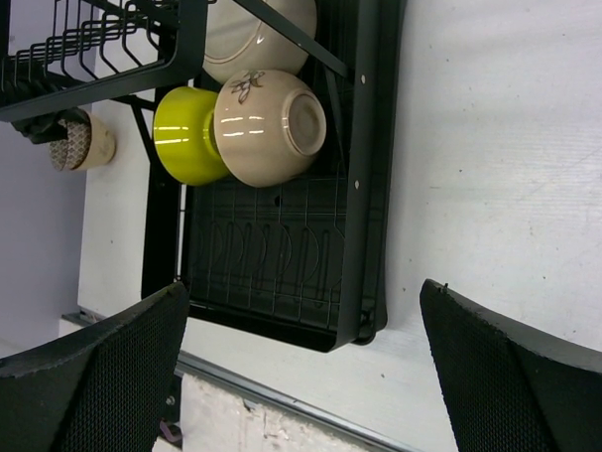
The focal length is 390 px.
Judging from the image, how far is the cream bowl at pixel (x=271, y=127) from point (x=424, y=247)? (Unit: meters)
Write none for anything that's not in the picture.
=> Close to 0.196 meters.
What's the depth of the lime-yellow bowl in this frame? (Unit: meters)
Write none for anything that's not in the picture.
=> About 0.404 meters from the camera.
